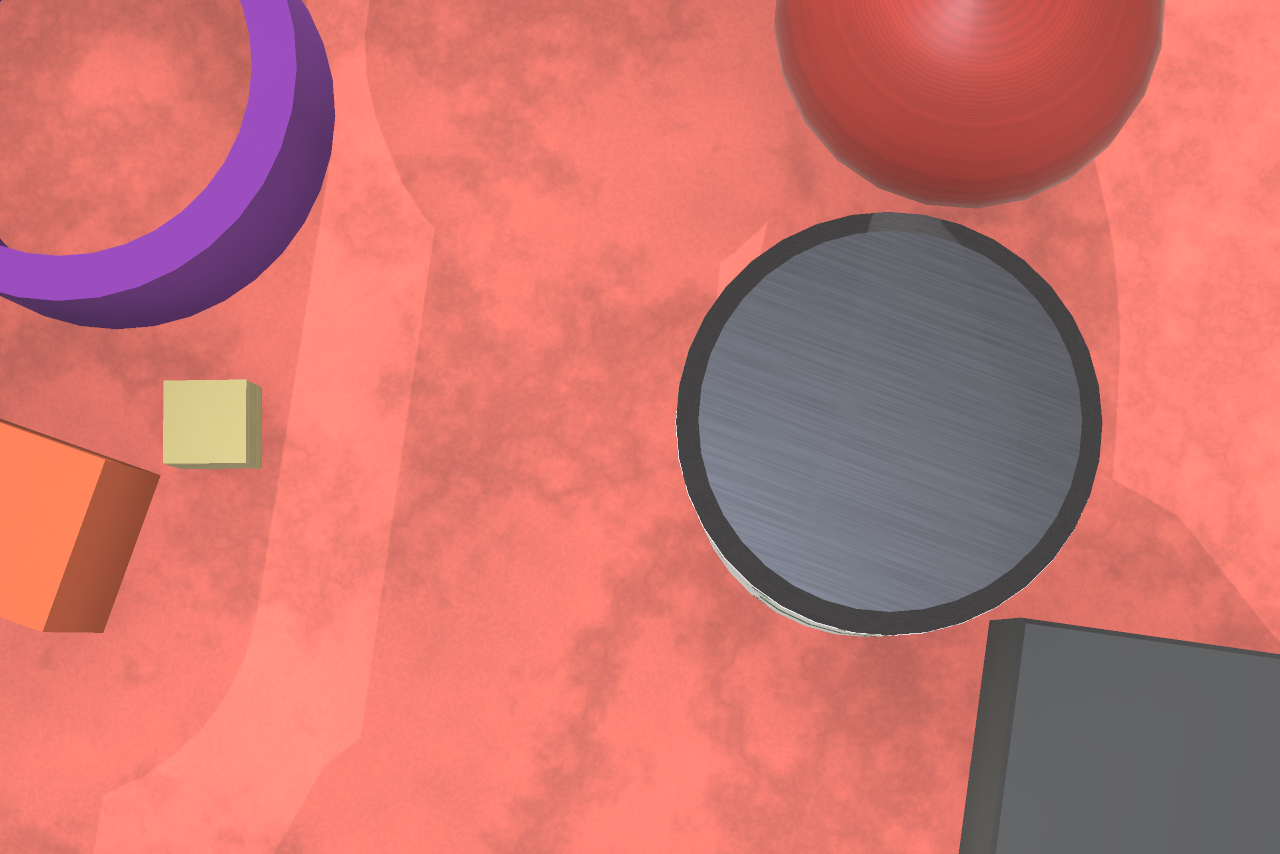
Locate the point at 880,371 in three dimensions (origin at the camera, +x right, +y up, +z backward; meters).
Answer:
(0.042, 0.010, -0.451)

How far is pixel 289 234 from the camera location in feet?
1.850

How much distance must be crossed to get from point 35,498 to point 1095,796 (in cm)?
21.4

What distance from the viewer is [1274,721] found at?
0.483 metres

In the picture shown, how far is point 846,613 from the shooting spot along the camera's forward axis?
1.472ft

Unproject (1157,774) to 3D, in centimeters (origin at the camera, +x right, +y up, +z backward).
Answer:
(9.6, -6.4, -48.4)

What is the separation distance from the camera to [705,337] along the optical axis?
0.455 meters

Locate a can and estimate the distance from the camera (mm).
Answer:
[888,425], 450 mm

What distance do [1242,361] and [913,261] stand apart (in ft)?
0.440

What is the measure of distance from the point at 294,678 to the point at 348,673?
0.012m

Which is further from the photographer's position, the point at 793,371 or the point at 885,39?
the point at 885,39

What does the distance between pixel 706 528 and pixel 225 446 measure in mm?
137

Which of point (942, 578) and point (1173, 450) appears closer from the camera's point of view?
point (942, 578)

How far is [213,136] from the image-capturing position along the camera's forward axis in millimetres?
572

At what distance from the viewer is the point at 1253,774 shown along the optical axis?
483 millimetres

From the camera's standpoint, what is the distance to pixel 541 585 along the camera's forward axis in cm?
56.0

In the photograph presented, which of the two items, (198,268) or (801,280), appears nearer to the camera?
(801,280)

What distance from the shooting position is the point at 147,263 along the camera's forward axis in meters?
0.521
